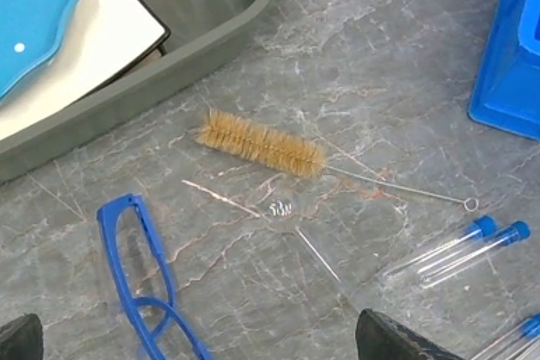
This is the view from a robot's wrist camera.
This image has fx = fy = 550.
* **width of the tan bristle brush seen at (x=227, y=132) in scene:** 1.0 inches.
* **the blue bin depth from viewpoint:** 14.0 inches.
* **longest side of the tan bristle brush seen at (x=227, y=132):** 3.5 inches.
